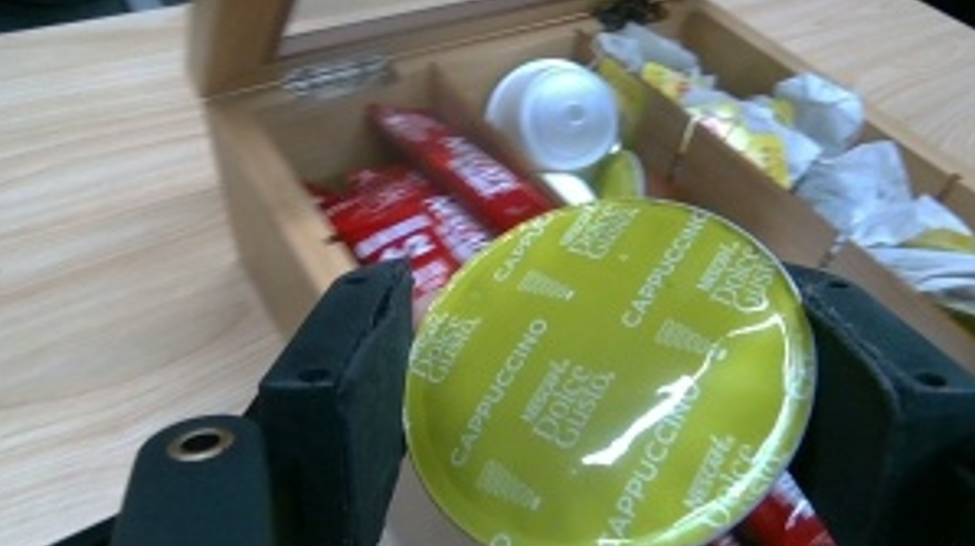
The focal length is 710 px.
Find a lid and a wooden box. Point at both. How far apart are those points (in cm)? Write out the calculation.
Lid: pixel (610, 374), depth ≈ 7.9 cm
Wooden box: pixel (417, 21), depth ≈ 24.4 cm
Offset across the image ≈ 10.8 cm
Depth offset = 24.4 - 7.9 = 16.5 cm
Total distance = √(offset across the image² + depth offset²) = √(10.8² + 16.5²) = 19.7 cm
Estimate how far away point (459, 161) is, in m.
0.229
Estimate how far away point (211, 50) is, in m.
0.204
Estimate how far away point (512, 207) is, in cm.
21.1
